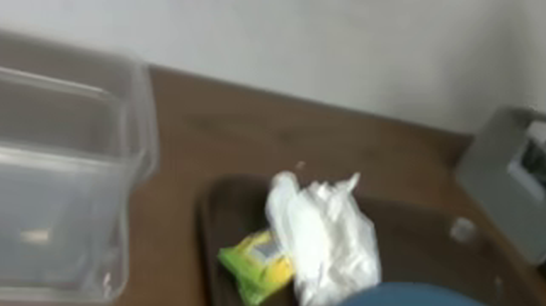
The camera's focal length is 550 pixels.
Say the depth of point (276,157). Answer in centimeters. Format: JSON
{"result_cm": 54.4}
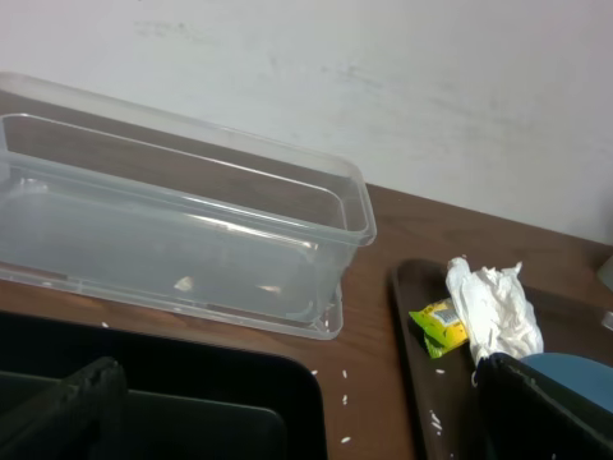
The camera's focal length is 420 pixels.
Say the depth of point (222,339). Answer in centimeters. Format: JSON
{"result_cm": 30.4}
